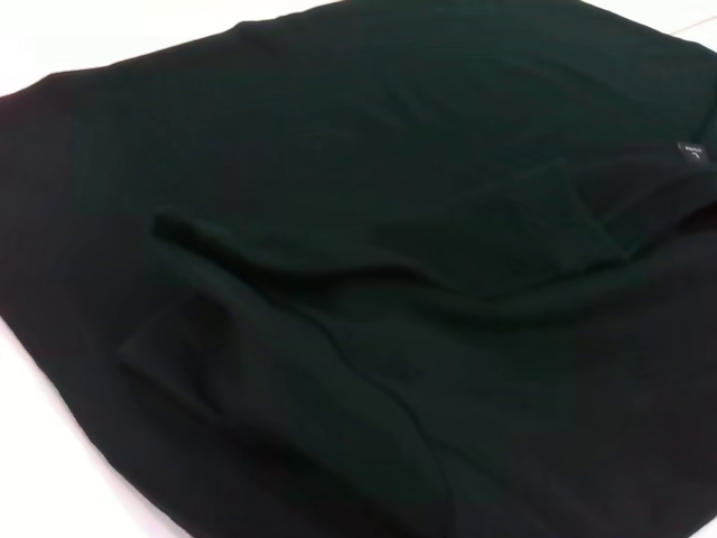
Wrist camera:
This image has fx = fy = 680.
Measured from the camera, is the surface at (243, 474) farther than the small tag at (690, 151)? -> no
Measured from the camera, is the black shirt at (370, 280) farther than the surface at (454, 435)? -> yes
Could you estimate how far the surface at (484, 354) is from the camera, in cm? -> 27.8 centimeters
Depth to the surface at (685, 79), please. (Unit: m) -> 0.487 meters
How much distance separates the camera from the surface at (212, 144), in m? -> 0.391 meters
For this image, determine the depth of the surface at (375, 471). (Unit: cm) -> 23.0 centimeters
